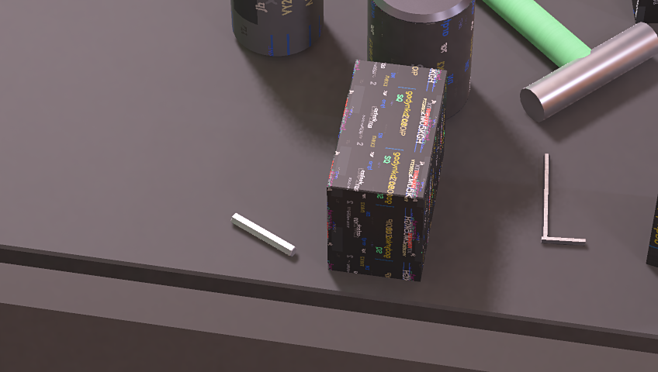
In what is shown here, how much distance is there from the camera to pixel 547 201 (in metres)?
1.431

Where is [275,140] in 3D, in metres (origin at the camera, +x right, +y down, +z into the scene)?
(-0.038, -0.032, 1.475)

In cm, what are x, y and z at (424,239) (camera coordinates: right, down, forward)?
(6.3, 3.6, 138.0)

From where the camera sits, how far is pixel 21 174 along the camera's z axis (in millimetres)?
1456

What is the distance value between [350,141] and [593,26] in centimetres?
27.8

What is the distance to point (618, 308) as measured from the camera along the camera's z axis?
1376 mm

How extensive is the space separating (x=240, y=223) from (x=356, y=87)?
0.405 ft

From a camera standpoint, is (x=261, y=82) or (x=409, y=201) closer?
(x=409, y=201)

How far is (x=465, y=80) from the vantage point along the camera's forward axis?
1.471 m

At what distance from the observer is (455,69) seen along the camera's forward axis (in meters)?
1.448

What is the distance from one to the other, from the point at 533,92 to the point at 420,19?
115 mm

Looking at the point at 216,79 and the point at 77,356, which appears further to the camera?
the point at 216,79

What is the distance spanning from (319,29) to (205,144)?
129mm

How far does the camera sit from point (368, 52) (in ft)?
4.808

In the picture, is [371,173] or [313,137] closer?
[371,173]

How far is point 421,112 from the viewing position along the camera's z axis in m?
1.374

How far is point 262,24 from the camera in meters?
1.499
